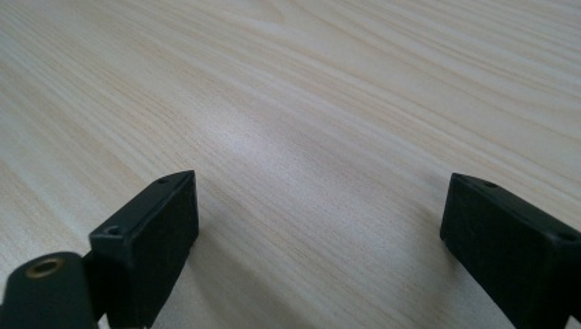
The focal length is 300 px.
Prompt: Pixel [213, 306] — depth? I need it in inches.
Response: 3.6

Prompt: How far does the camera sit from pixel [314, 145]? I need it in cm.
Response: 11.9

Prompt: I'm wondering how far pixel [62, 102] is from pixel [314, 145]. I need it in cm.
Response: 11.2

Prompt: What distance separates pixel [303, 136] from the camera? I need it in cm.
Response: 12.1

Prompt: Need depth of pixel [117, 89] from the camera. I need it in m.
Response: 0.133

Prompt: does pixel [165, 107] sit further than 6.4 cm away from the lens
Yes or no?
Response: yes

